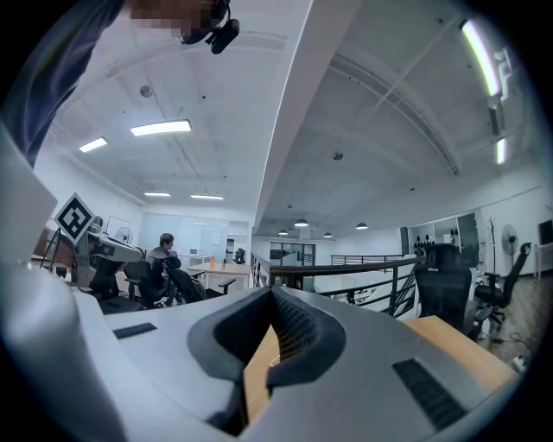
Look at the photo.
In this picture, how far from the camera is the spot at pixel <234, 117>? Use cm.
The camera is 213.7 centimeters from the spot at pixel <234, 117>.
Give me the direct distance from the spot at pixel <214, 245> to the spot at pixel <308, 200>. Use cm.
Just about 421.7 centimeters.
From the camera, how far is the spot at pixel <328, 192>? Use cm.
About 473.3 centimeters.
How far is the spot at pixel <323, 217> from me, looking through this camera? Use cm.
About 616.1 centimeters from the camera.
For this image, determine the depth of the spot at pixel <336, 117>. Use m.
I'd say 1.951 meters.
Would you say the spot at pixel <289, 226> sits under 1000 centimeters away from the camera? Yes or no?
yes
